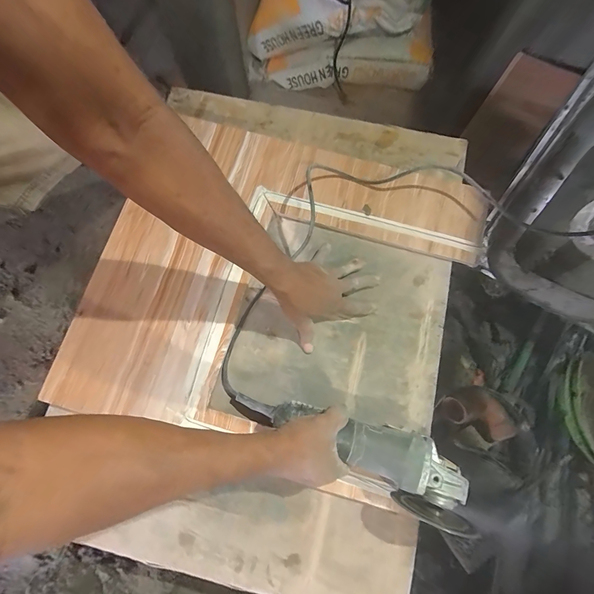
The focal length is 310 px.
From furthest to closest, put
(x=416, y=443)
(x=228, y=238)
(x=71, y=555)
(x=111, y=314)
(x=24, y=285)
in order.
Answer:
(x=24, y=285) > (x=71, y=555) > (x=111, y=314) > (x=416, y=443) > (x=228, y=238)

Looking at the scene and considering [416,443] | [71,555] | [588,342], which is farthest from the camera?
[588,342]

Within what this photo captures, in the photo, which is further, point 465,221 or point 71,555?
point 71,555

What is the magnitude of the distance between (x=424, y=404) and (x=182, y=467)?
363mm

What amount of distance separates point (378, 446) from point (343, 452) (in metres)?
0.047

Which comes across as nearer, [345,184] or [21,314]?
[345,184]

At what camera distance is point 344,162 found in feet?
1.915

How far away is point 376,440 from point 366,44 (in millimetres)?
1125

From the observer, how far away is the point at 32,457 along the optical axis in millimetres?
234

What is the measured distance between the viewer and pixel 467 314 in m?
0.885

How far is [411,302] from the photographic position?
52.6 centimetres

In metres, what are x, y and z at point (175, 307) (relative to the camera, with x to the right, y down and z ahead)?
(-0.199, 0.017, 0.510)

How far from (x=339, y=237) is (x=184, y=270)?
0.272 meters

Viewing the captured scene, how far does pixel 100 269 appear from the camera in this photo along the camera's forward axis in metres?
0.531

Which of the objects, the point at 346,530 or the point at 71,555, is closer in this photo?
the point at 346,530

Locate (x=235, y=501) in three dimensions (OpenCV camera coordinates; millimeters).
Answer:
(-90, 299, 458)

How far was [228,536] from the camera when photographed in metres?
0.449

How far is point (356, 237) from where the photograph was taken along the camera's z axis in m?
0.549

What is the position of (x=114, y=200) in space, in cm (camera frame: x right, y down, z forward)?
(-58.5, -30.8, 100.3)

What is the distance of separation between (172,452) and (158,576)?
0.566 m

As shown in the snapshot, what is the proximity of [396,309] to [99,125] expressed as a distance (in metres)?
0.452

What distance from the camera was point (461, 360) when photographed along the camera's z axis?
0.889 metres

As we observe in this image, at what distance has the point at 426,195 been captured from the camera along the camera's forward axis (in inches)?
22.42
